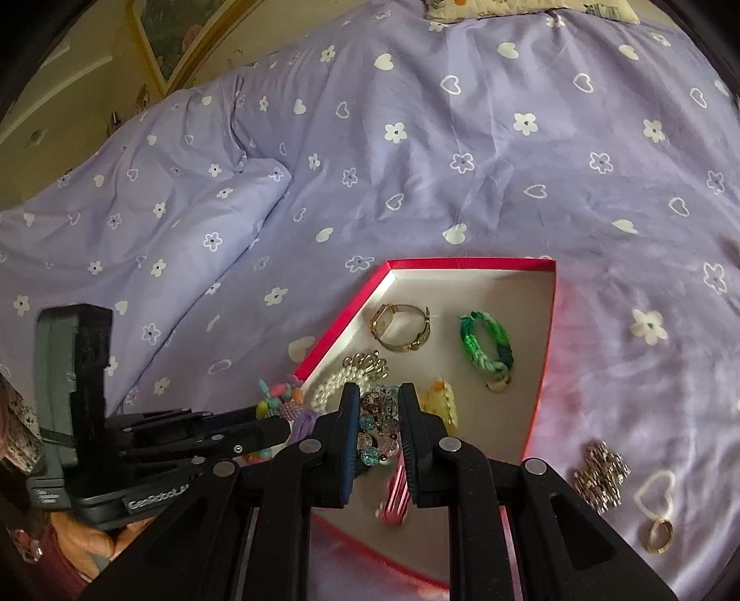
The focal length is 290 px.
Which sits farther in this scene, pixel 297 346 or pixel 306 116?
pixel 306 116

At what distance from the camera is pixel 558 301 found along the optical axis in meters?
0.23

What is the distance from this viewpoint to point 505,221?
342mm

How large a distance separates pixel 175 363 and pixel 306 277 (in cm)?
28.0

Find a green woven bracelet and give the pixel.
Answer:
(486, 347)

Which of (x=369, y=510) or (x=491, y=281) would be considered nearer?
(x=369, y=510)

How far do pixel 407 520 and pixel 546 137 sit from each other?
52.6 cm

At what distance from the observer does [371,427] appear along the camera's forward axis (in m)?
0.11

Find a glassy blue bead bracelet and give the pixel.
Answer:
(377, 426)

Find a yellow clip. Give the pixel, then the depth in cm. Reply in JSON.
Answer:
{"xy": [442, 400], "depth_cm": 18.8}

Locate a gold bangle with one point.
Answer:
(403, 326)

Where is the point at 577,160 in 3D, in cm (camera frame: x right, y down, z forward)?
(31.7, -24.6, 31.2)

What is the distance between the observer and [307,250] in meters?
0.49

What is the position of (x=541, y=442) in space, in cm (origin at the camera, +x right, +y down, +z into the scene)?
(11.2, 8.4, 15.5)

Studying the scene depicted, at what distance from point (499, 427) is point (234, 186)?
0.73 m

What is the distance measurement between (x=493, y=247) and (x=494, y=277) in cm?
6.3

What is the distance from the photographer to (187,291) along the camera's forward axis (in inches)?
20.02

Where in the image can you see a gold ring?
(660, 541)

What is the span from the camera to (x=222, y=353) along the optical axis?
0.37 m

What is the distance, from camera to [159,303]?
0.46 metres

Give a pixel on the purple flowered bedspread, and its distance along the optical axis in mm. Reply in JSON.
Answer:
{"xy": [416, 162], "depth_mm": 448}

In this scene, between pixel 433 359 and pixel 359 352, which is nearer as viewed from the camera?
pixel 433 359

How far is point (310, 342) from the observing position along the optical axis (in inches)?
12.76
